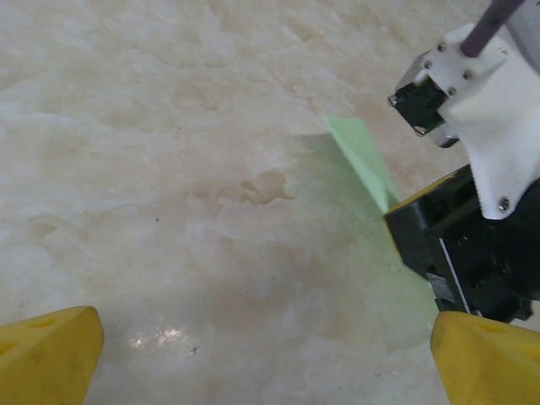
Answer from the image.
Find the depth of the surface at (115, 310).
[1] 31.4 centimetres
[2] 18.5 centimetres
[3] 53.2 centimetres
[2] 18.5 centimetres
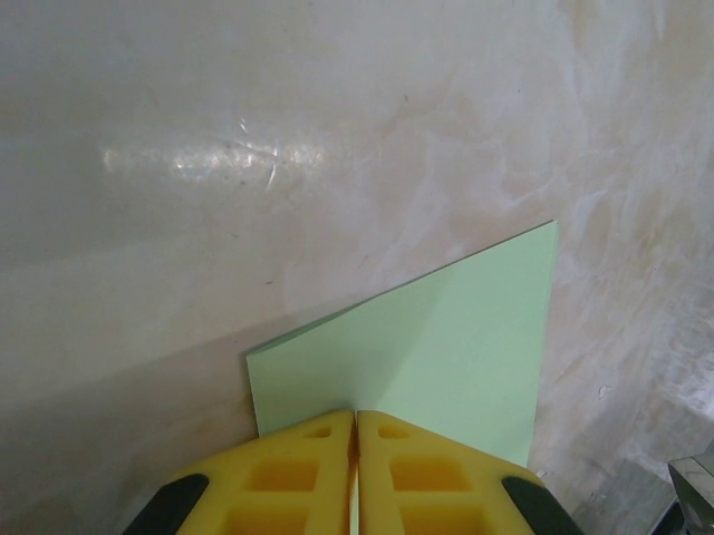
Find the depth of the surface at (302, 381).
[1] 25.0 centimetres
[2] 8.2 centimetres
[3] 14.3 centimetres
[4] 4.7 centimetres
[2] 8.2 centimetres
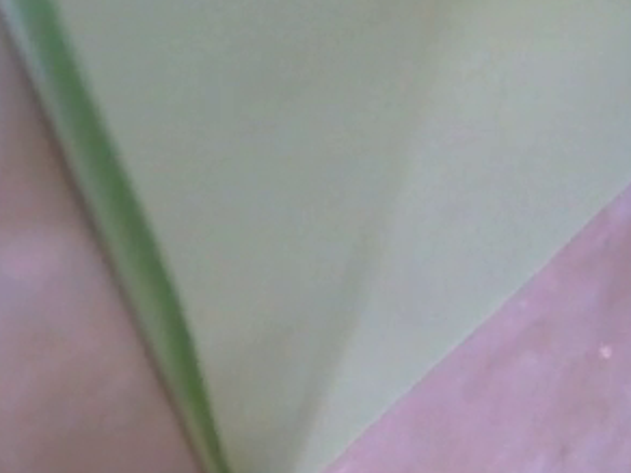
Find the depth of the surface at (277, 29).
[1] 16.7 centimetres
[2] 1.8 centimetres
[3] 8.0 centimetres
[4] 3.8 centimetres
[3] 8.0 centimetres
